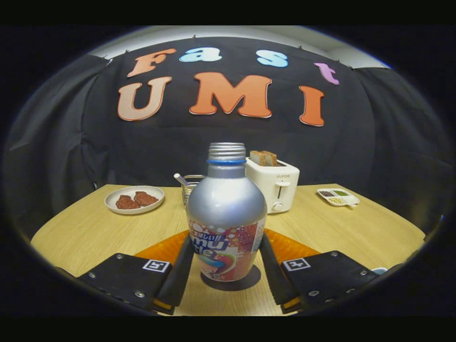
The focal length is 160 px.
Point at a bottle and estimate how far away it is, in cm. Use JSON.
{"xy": [227, 203], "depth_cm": 9.4}
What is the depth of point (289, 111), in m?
0.583
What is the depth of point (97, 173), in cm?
64.2
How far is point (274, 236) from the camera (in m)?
0.118
